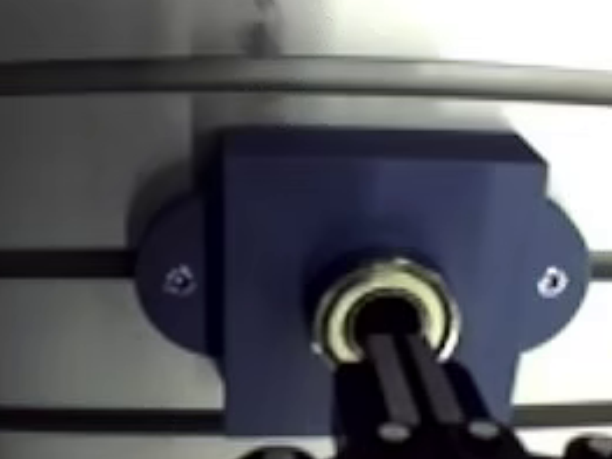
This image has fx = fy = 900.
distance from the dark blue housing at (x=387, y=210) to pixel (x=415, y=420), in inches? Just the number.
2.7

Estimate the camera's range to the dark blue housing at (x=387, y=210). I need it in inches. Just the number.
8.0

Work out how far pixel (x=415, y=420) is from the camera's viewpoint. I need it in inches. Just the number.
5.7

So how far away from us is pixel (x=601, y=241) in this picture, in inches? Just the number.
9.3

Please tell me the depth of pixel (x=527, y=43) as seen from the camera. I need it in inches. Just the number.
8.4

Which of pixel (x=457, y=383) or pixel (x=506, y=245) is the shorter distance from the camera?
pixel (x=457, y=383)

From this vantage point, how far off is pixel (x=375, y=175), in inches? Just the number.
7.8

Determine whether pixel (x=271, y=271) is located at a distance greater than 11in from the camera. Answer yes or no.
no

